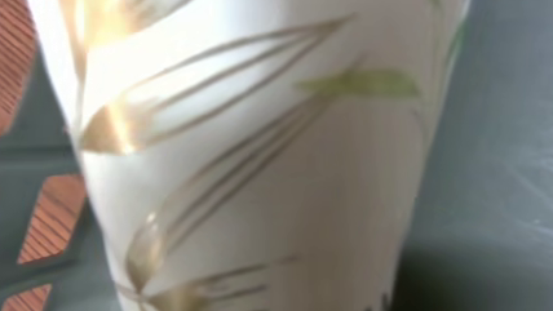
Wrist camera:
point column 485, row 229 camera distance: 3 inches
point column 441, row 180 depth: 3 inches
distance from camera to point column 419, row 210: 3 inches
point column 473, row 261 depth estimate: 3 inches
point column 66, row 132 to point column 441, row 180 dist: 3 inches
